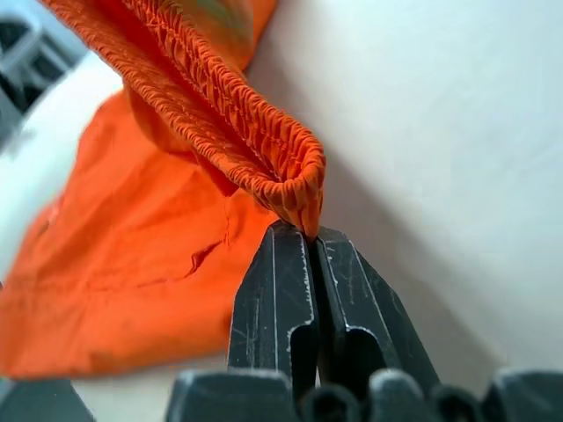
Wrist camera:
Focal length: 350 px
Operator: Let me know whether the spot at (435, 287) is farther from the camera than 6 cm. (yes/no)
Robot: yes
Operator: I'd like the distance from the camera to the spot at (427, 264). I need it in centimetres. Number only.
Robot: 11.2
Operator: farther from camera: the spot at (341, 76) or the spot at (331, 265)?
Robot: spot at (341, 76)
